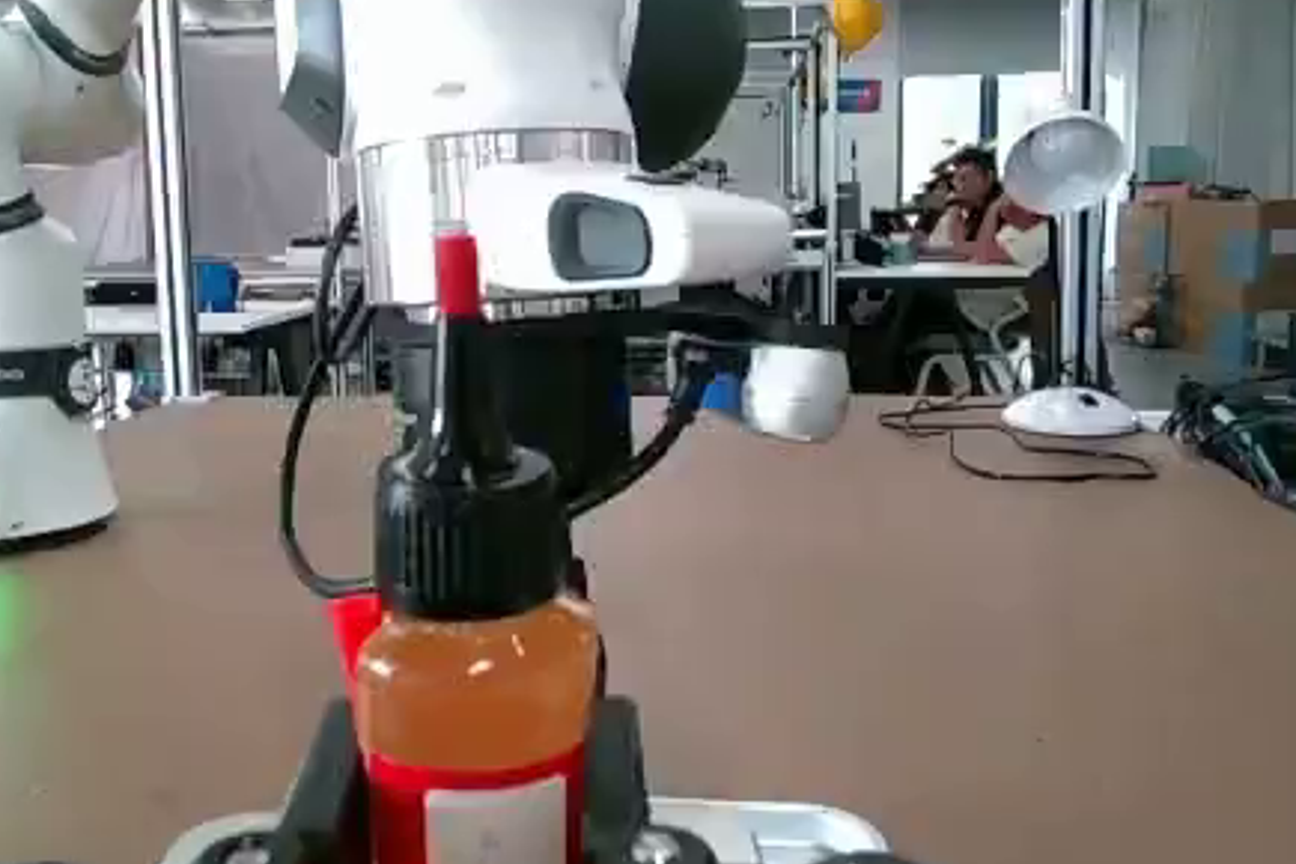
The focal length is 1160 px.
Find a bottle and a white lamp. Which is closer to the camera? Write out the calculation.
Bottle: pixel (478, 656), depth ≈ 12.2 cm
White lamp: pixel (1068, 159), depth ≈ 113.1 cm
Depths: 12.2 < 113.1
Closer: bottle
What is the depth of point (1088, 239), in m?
1.35
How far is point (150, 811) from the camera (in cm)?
48.9
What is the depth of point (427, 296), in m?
0.32
